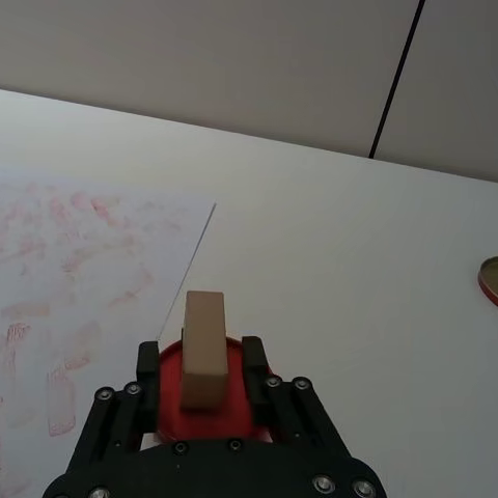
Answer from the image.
- the stamp width, estimated: 17 millimetres
- real length of the stamp: 48 millimetres
